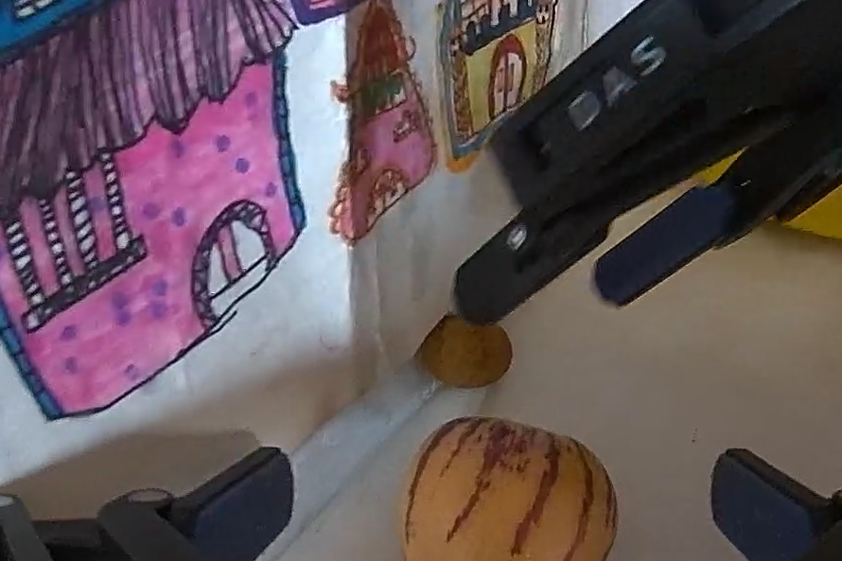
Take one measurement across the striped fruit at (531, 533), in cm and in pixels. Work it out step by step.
True span ≈ 4.8 cm
Edges: (402, 505), (610, 550)
Span in the image = √((610 − 402)² + (550 − 505)²) = 213 px
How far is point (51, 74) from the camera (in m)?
0.087
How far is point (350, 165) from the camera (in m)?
0.156
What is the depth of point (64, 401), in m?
0.102
